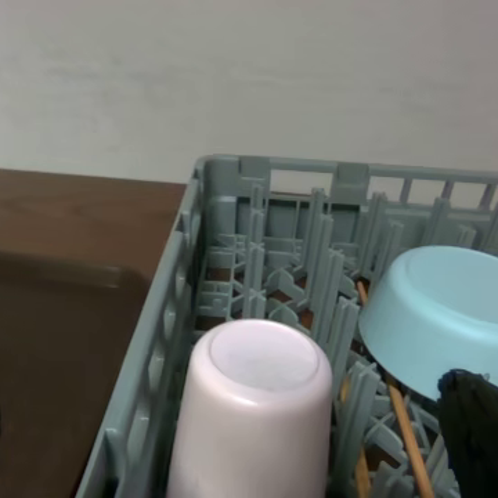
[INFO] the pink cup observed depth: 6.1 in.
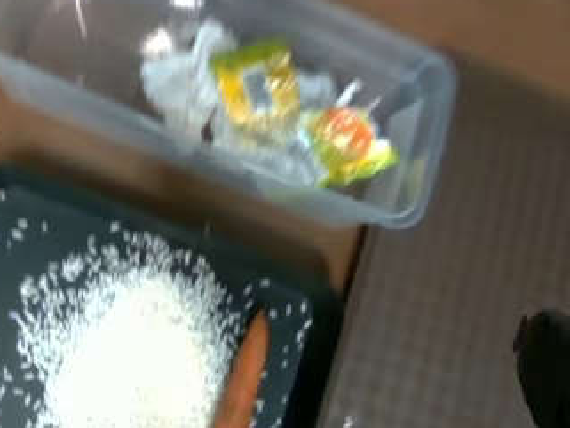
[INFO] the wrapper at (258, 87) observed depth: 15.8 in.
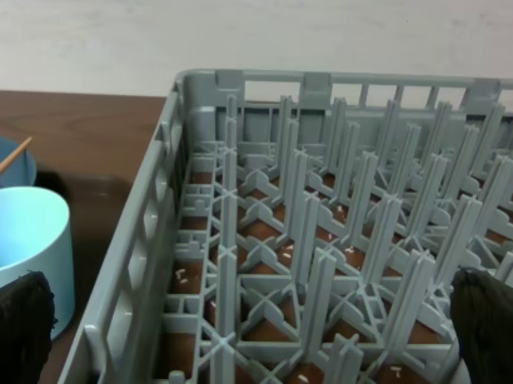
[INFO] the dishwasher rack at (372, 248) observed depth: 11.4 in.
